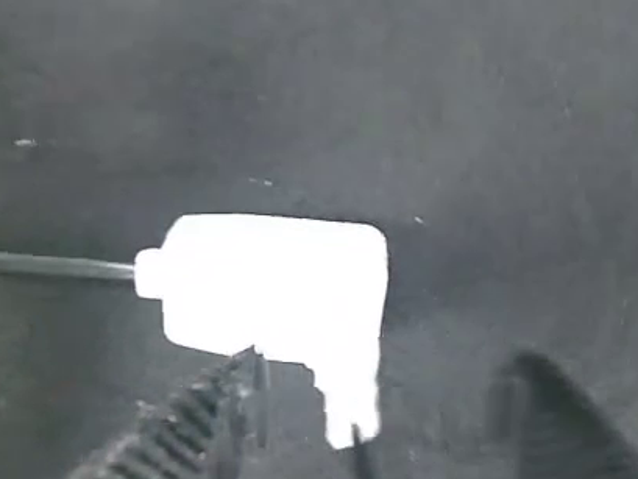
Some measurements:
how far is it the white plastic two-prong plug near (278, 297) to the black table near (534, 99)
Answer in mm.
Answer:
68 mm
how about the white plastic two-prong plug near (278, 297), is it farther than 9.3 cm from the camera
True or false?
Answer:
true
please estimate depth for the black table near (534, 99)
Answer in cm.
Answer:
15.0 cm
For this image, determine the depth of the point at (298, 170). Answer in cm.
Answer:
16.2 cm
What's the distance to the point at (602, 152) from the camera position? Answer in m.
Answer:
0.155 m
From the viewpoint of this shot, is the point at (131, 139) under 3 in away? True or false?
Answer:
false
